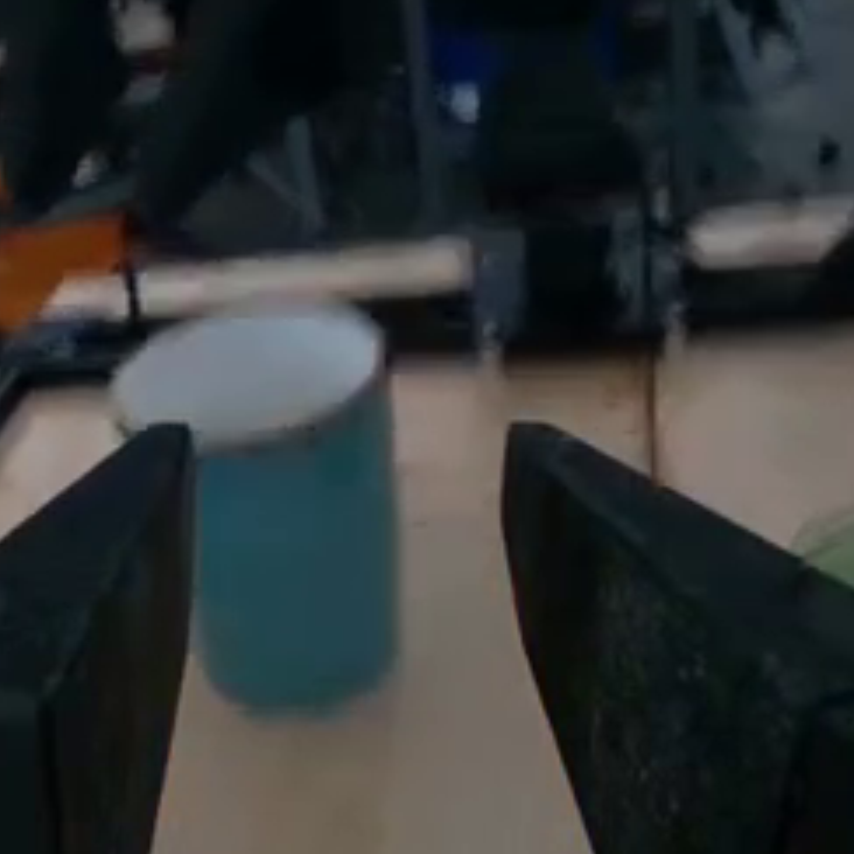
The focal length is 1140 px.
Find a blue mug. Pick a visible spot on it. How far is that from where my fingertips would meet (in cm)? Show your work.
Where the fingertips would meet: at (371, 484), depth ≈ 11.0 cm
Blue mug: at (264, 376), depth ≈ 37.0 cm
Forward = object depth - fingertip depth = 37.0 - 11.0 = 26.0 cm
Right of the fingertips ≈ -1.1 cm
Down from the fingertips ≈ 1.0 cm
Total distance = √(forward² + right² + down²) = √(26.0² + (-1.1)² + 1.0²) = 26.0 cm
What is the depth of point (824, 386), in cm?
60.4
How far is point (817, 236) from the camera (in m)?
0.740
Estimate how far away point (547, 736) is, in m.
0.364
